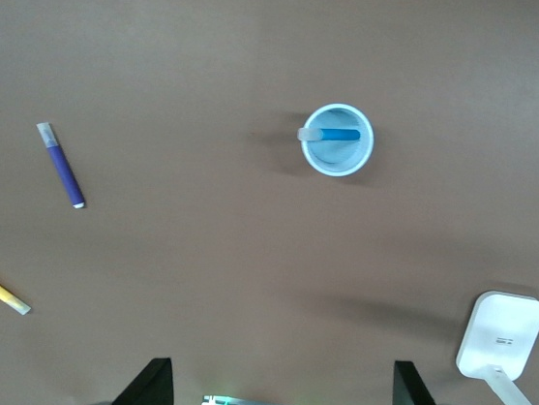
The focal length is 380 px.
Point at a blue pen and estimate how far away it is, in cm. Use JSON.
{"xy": [61, 163], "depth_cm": 56.6}
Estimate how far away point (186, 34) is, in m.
0.524
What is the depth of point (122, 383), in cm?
69.2
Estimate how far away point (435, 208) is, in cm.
59.9
